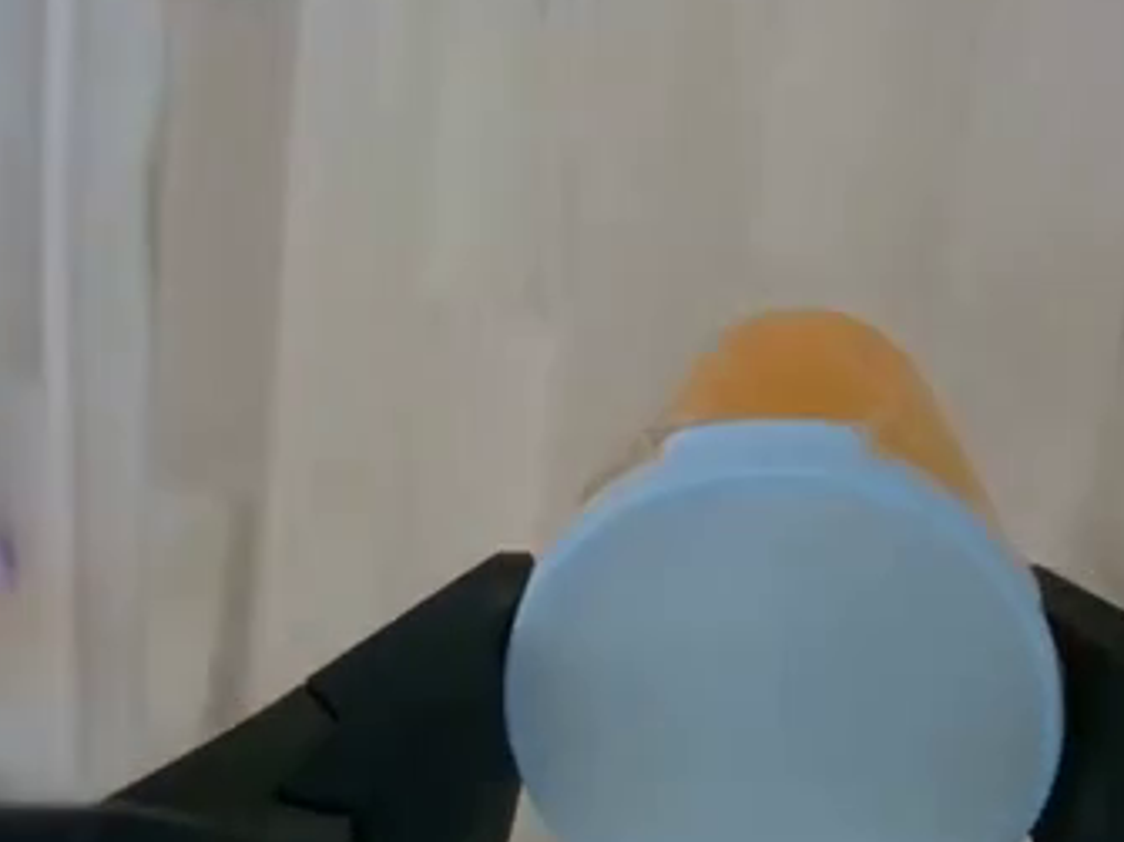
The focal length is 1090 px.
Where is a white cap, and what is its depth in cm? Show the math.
Position in the image: (786, 716)
Edge pixels: (508, 680), (1058, 680)
Size in pixels = 1058 − 508 = 550 px
Real size ≈ 4.3 cm
Distance from the camera = focal length × real size / size in pixels = 1090 × 4.3 / 550 = 8.5 cm
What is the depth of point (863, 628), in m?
0.083
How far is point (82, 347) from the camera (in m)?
0.359
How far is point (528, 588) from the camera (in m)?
0.089
